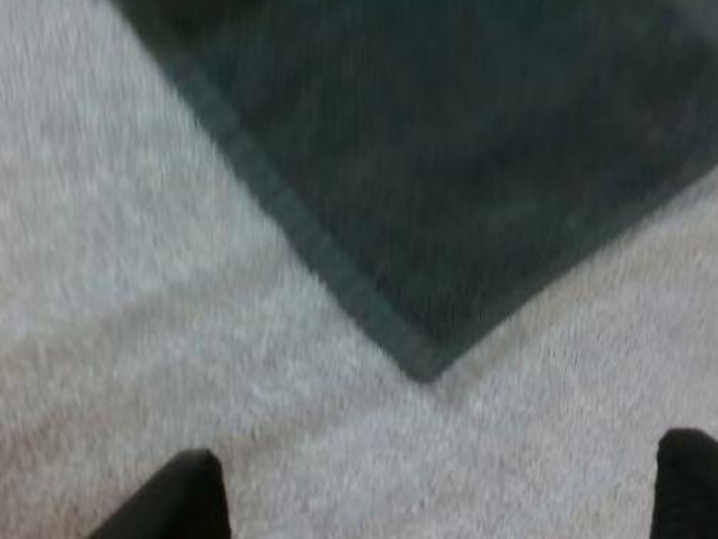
Prompt: How far into the scene is the spot at pixel column 683, row 384, counting from the camera?
A. 21.5 centimeters B. 34.5 centimeters
Response: B

Prompt: What's the camera depth reading for the spot at pixel column 312, row 164?
A. 33.9 centimeters B. 48.7 centimeters
Response: A

Prompt: depth of the spot at pixel column 415, row 317
A. 16.2 centimeters B. 3.9 centimeters C. 33.1 centimeters D. 8.0 centimeters
Response: C

Prompt: What is the distance between the spot at pixel column 683, row 384 and the spot at pixel column 415, row 317, measured point to point?
A. 11.4 centimeters B. 21.1 centimeters C. 39.1 centimeters
Response: A

Prompt: What is the direct line distance between the spot at pixel column 258, row 197 and the spot at pixel column 312, row 164 in centimeters?
Response: 2.5 centimeters

